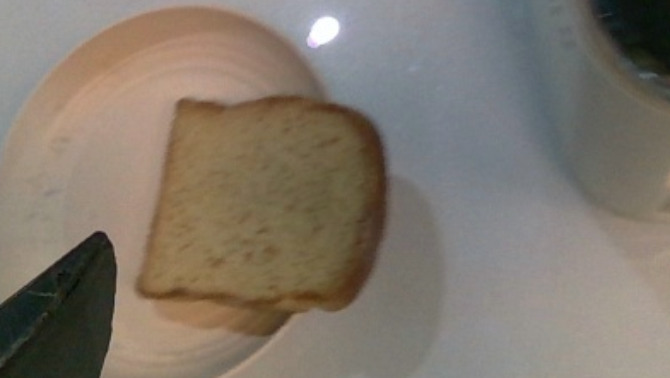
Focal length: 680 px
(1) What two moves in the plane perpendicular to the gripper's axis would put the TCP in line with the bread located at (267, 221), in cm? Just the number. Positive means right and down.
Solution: [-4.4, 15.0]
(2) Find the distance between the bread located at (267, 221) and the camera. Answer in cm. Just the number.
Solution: 34.1
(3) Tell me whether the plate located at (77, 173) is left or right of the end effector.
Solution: left
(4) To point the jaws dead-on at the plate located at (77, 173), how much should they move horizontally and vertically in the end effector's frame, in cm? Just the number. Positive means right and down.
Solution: [-17.2, 17.8]
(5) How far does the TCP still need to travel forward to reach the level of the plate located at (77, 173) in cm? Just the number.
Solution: 27.0
